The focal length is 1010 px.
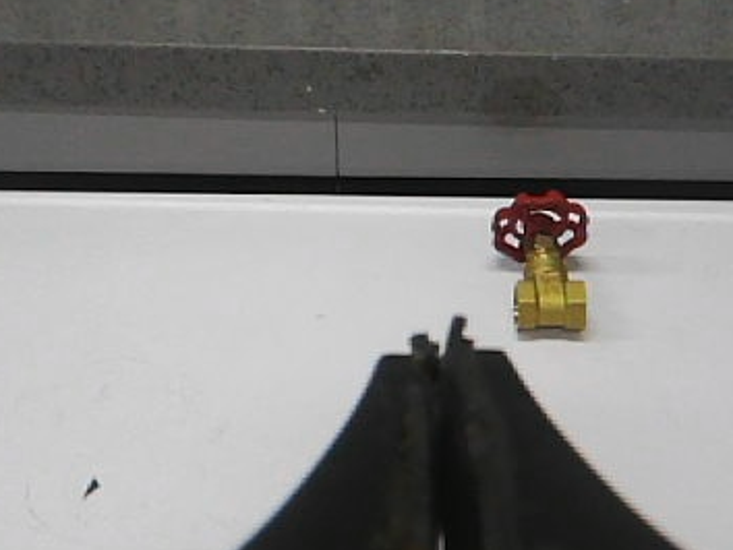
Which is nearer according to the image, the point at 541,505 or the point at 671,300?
the point at 541,505

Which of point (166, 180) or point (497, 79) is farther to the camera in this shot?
point (166, 180)

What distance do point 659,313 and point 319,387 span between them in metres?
0.179

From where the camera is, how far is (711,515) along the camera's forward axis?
410 millimetres

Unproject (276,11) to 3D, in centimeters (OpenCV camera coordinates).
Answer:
(-5.5, -15.9, 60.7)

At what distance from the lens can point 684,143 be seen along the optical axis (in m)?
0.584

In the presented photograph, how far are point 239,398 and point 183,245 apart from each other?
13.4 centimetres

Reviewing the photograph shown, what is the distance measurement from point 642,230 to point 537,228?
84 millimetres

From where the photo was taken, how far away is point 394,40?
572mm

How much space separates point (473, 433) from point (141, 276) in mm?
472

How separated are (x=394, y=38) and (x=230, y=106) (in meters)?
0.102

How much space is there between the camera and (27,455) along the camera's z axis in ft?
1.472

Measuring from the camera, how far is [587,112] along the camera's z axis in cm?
57.4

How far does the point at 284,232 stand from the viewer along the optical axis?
58.6 cm

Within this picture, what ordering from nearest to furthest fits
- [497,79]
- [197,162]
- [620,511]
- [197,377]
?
1. [620,511]
2. [197,377]
3. [497,79]
4. [197,162]

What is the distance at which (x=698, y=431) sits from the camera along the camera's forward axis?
0.449m

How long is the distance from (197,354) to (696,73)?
1.016 feet

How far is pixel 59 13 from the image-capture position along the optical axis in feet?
1.981

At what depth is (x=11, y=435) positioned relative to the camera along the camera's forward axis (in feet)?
1.507

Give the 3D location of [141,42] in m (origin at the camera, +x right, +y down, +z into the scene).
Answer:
(-0.125, -0.130, 0.566)

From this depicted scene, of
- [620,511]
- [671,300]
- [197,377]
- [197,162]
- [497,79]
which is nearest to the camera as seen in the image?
[620,511]

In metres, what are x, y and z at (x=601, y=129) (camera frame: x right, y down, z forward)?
(0.137, -0.085, 0.582)

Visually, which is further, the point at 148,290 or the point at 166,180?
the point at 166,180
